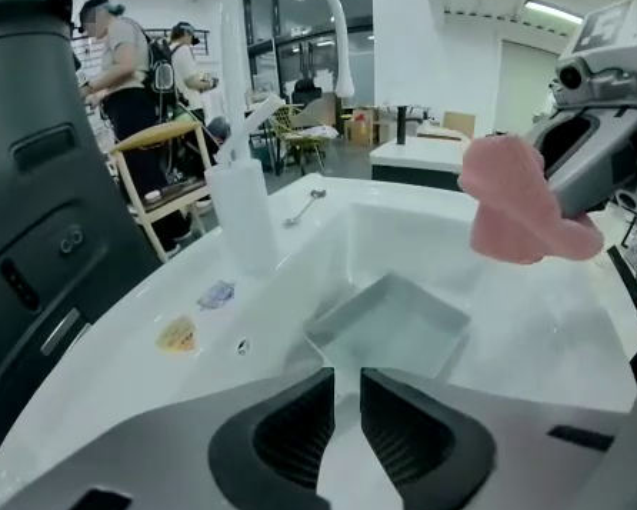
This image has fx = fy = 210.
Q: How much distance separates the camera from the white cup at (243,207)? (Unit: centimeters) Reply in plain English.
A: The depth of the white cup at (243,207) is 20.8 cm.
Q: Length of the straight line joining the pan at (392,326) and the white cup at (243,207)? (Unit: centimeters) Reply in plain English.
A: The distance of the pan at (392,326) from the white cup at (243,207) is about 27.1 cm.
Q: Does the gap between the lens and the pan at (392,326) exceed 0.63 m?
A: No
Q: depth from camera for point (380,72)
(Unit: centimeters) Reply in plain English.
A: Point (380,72) lies at roughly 368.2 cm from the camera.
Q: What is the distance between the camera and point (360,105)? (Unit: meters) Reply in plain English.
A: Looking through the camera, point (360,105) is about 4.332 m away.
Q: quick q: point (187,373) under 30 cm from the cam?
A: Yes
